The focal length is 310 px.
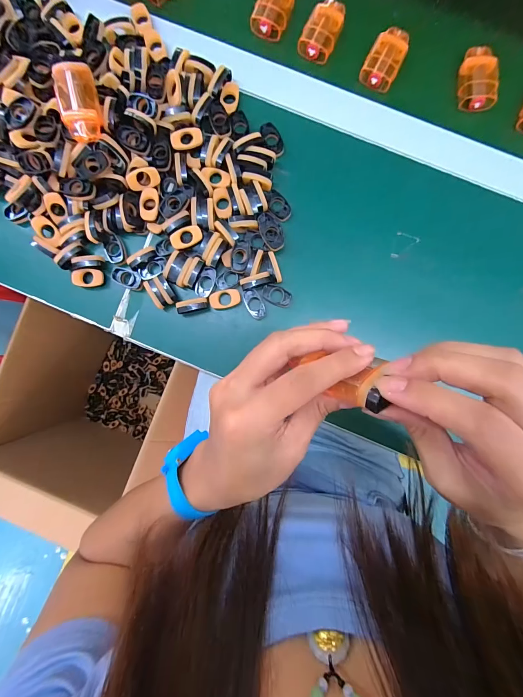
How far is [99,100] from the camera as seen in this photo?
0.304 metres

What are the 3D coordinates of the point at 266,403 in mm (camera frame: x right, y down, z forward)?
(2, 28, 156)

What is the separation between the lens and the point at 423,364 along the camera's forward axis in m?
0.141

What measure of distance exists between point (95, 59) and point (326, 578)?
517 millimetres

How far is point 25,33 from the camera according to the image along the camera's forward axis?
1.067ft

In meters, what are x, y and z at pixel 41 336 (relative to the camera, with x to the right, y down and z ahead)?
(-0.515, -0.029, 0.717)

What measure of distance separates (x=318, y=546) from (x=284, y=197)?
32.5 cm

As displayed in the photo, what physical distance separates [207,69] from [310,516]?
0.442 m

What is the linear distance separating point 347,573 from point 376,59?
475 millimetres

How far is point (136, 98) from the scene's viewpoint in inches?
12.30

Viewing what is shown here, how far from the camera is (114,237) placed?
331 mm

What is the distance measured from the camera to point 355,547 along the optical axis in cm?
21.0

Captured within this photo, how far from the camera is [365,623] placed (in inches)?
6.92

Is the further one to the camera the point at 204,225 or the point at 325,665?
the point at 204,225

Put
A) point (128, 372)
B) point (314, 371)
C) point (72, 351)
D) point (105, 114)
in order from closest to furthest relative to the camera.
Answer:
point (314, 371)
point (105, 114)
point (72, 351)
point (128, 372)

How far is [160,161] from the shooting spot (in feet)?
1.051

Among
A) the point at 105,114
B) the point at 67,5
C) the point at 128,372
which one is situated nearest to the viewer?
the point at 105,114

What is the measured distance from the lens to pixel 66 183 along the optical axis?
12.45 inches

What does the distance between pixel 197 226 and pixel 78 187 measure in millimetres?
130

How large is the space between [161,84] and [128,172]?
9.6 cm

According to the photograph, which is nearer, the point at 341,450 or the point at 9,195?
the point at 9,195

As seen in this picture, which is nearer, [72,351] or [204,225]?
[204,225]

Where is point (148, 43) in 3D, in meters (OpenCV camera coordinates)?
(-0.122, -0.329, 0.331)
